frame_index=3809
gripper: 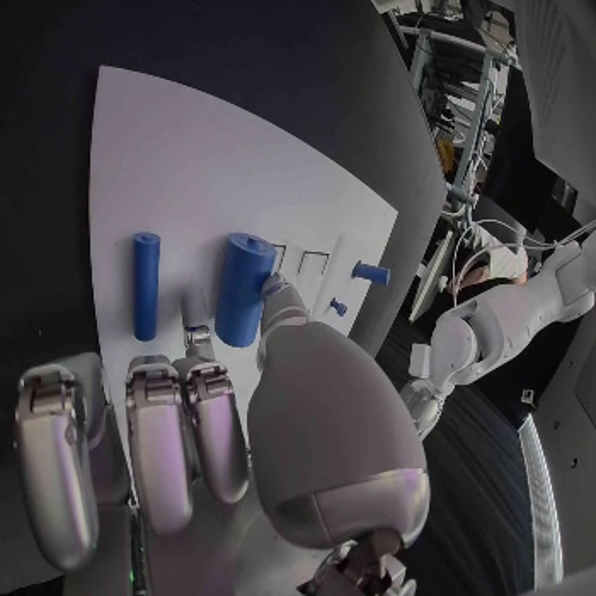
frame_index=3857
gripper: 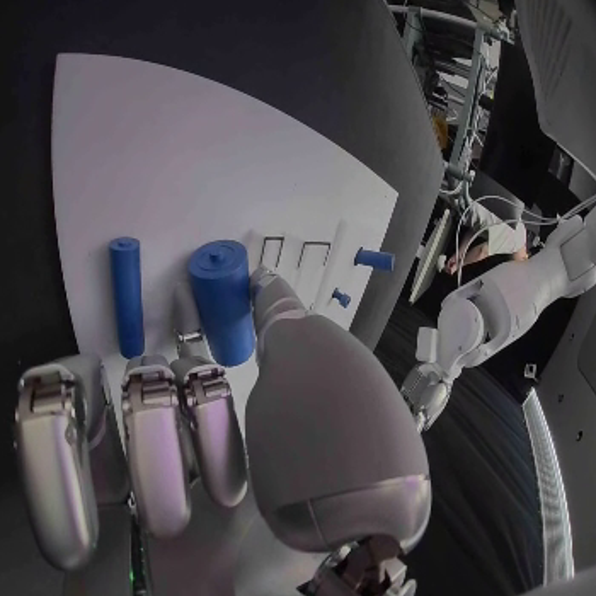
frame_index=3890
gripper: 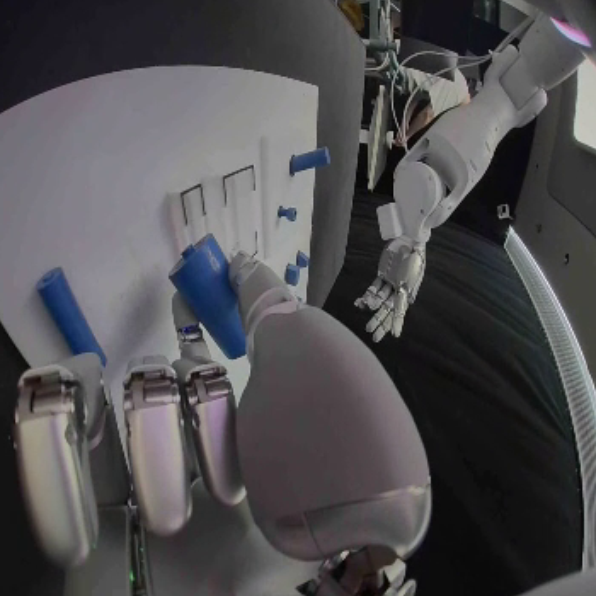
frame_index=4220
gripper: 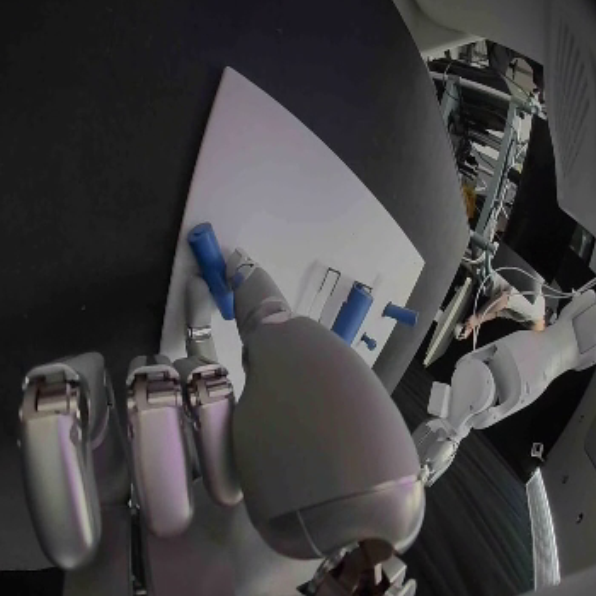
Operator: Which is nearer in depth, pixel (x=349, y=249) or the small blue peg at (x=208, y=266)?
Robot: the small blue peg at (x=208, y=266)
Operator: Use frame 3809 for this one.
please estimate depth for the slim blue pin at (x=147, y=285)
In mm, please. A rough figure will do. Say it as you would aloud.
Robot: one hundred seven millimetres
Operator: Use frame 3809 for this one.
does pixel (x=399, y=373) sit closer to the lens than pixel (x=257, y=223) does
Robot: no
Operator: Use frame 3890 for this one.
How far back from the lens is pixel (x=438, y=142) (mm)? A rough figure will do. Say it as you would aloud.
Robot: three hundred twenty-five millimetres
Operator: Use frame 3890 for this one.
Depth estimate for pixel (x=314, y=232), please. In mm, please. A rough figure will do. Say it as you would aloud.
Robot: four hundred forty-seven millimetres
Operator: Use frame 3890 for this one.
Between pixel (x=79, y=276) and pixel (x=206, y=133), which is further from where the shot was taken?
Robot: pixel (x=206, y=133)
